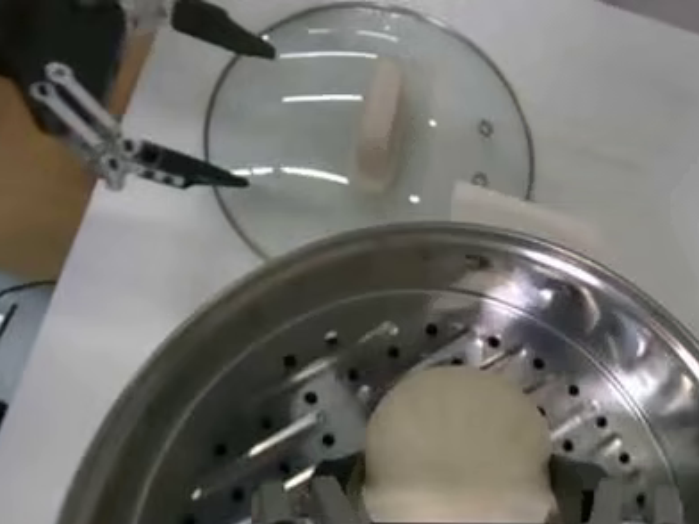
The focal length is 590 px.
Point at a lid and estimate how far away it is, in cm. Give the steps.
Position in the image: (289, 104)
Opposite edges: (208, 150), (507, 84)
Size in pixels = √((507 - 208)² + (150 - 84)²) = 306 px
Physical size ≈ 27.3 cm
Distance from the camera = focal length · physical size / size in pixels = 590 · 27.3 / 306 = 52.6 cm
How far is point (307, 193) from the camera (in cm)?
48.1
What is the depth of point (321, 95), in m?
0.51
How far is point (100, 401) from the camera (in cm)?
41.7
